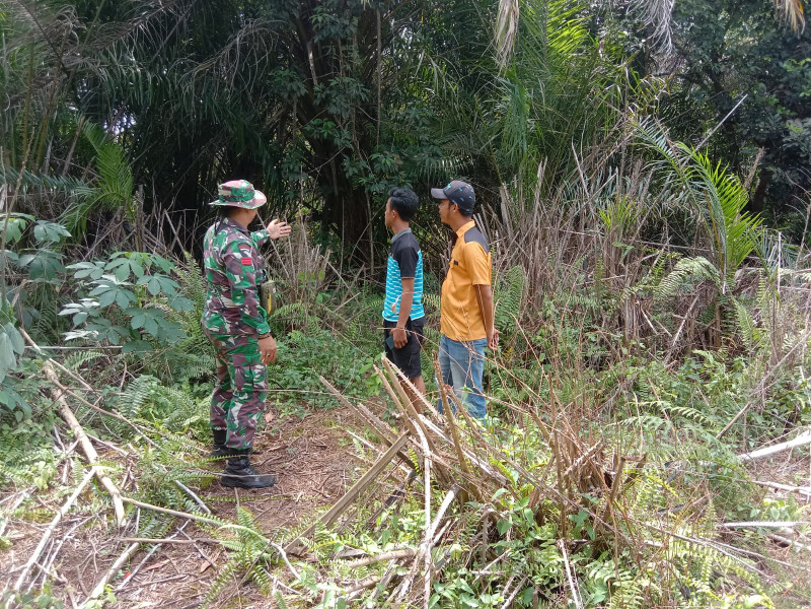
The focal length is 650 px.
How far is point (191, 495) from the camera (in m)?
3.551
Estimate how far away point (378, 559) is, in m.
2.449
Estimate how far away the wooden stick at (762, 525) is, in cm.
270.1
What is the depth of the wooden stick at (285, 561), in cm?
275.5
